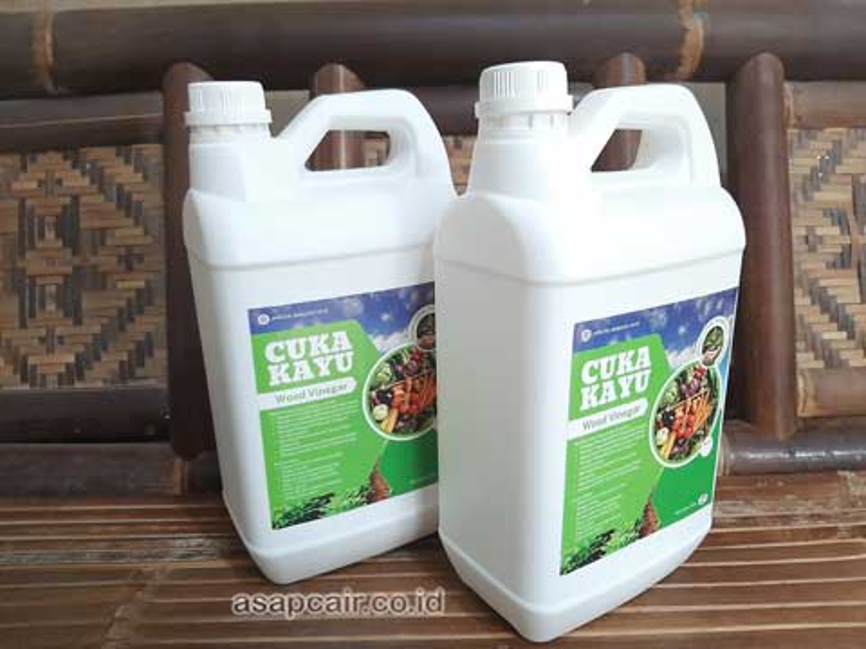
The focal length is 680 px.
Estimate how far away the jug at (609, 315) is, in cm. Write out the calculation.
Edge pixels: (609, 86), (543, 641)
Actual span ≈ 34.4 cm
Span in pixels = sqrt((609 - 543)^2 + (641 - 86)^2) = 559 px
Depth = focal length * actual span / span in pixels = 680 * 34.4 / 559 = 41.8 cm
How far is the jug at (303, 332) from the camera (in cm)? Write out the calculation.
Edge pixels: (322, 95), (306, 576)
Actual span ≈ 33.3 cm
Span in pixels = sqrt((322 - 306)^2 + (576 - 95)^2) = 481 px
Depth = focal length * actual span / span in pixels = 680 * 33.3 / 481 = 47.1 cm
